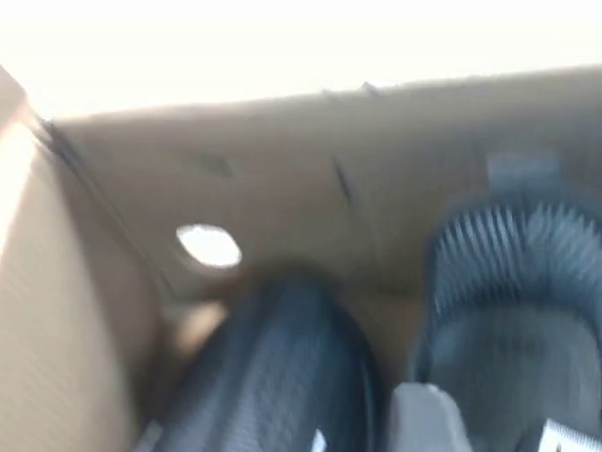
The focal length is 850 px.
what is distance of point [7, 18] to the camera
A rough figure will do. approx. 586 mm
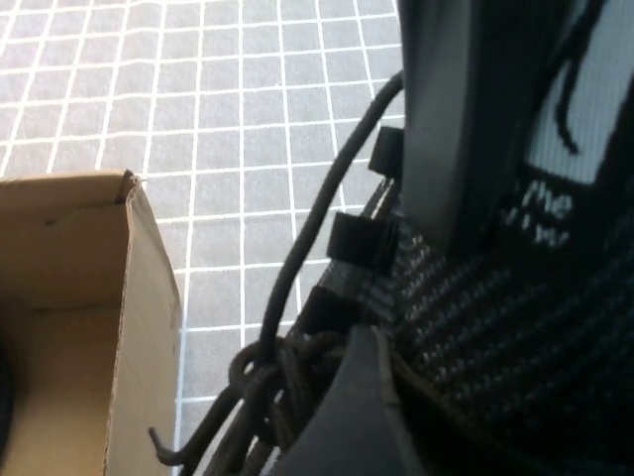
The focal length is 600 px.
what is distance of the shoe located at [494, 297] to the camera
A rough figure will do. approx. 95 mm
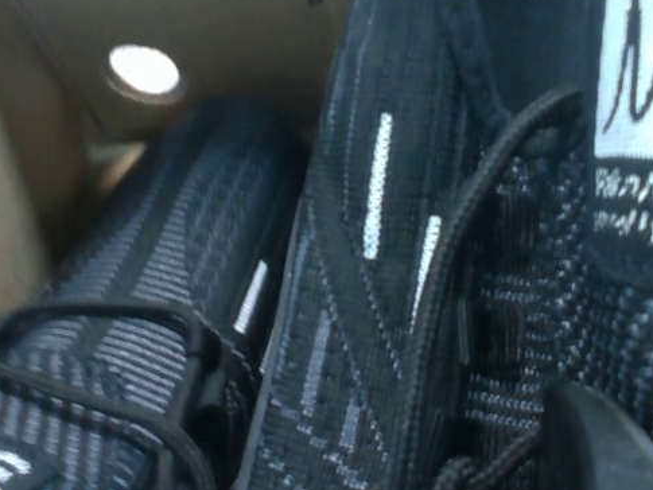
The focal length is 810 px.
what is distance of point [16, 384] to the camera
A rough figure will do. approx. 207 mm
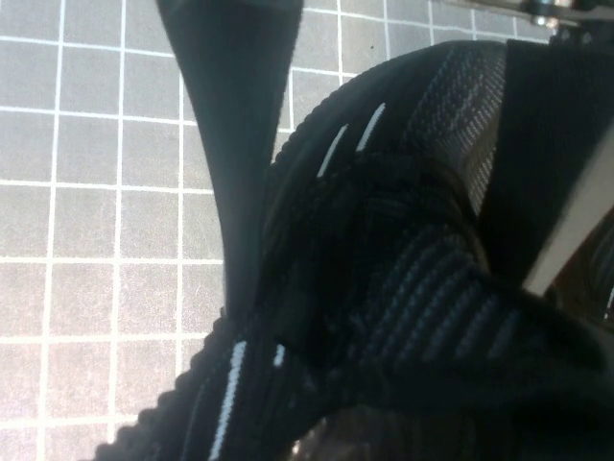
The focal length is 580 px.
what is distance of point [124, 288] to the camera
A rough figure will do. approx. 367 mm
